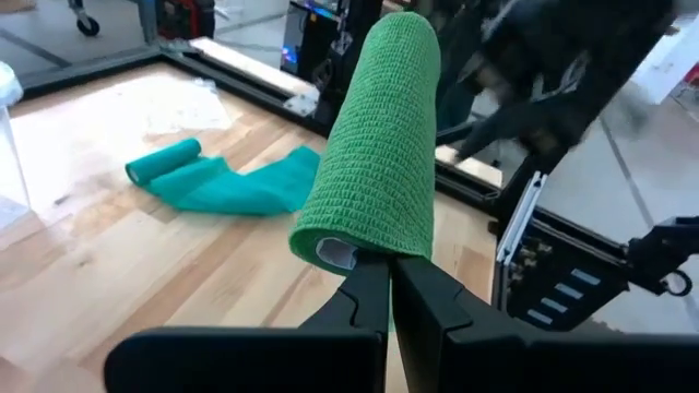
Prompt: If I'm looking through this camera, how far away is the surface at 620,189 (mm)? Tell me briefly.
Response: Measured from the camera, the surface at 620,189 is 2854mm away.

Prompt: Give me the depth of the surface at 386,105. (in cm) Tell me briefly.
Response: The surface at 386,105 lies at roughly 12.6cm from the camera.

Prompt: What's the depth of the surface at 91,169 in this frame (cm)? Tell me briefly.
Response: From the viewpoint of this photo, the surface at 91,169 is 46.0cm away.

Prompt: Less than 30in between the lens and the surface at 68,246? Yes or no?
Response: Yes

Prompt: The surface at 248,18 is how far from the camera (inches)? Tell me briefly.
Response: The surface at 248,18 is at a depth of 136.0in.

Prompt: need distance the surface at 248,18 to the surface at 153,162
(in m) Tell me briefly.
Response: A string stretched from the surface at 248,18 to the surface at 153,162 would measure 3.540m.

